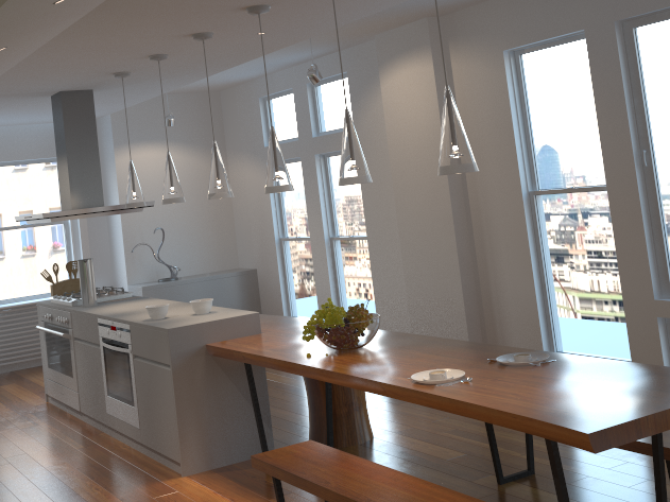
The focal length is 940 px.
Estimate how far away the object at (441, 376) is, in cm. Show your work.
Opposite edges: (410, 378), (466, 374)
Real span ≈ 22.8 cm
Span in pixels = √((466 − 410)² + (378 − 374)²) = 56 px
Depth = focal length × real span / span in pixels = 940 × 22.8 / 56 = 382.7 cm
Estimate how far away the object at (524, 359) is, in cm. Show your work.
Opposite edges: (495, 358), (554, 358)
Real span ≈ 25.3 cm
Span in pixels = 554 − 495 = 59 px
Depth = focal length × real span / span in pixels = 940 × 25.3 / 59 = 403.1 cm
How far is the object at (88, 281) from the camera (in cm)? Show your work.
Opposite edges: (85, 258), (89, 305)
Real span ≈ 36.3 cm
Span in pixels = √((89 − 85)² + (305 − 258)²) = 47 px
Depth = focal length × real span / span in pixels = 940 × 36.3 / 47 = 726.0 cm
